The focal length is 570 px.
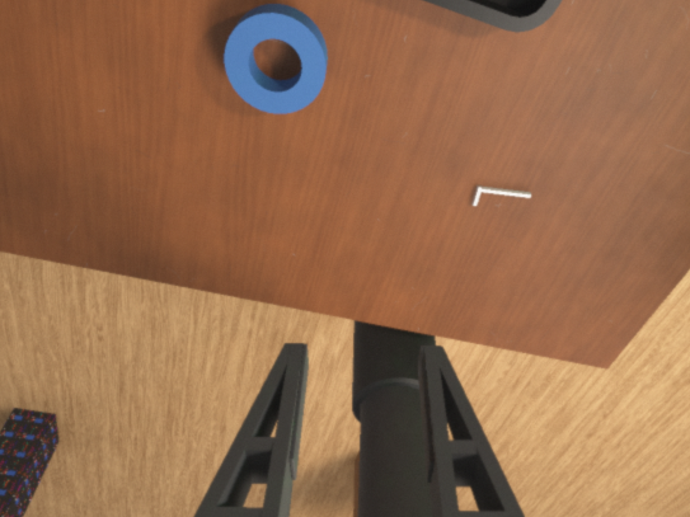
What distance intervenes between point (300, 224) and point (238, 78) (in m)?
0.126

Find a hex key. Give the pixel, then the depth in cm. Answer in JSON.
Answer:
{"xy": [498, 192], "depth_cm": 41.1}

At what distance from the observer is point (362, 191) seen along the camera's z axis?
0.419 meters

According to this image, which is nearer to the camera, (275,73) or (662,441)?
(275,73)

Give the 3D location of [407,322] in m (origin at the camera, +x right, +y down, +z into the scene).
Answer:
(0.055, 0.057, 0.502)

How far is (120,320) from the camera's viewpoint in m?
1.661

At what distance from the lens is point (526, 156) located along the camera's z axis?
39.7 centimetres

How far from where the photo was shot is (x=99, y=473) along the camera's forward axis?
2.181m

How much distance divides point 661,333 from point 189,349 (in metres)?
1.402

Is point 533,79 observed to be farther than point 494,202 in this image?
No

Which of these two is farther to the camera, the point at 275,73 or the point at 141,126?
the point at 141,126

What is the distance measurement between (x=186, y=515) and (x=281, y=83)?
2.409 metres

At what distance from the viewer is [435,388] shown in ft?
0.410

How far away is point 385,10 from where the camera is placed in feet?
1.118

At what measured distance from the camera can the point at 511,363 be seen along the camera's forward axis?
173.2 centimetres

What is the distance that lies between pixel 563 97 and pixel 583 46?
3.3 cm

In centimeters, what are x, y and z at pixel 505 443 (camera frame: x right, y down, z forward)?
(57.3, 66.4, 199.9)

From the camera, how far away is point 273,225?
441 millimetres
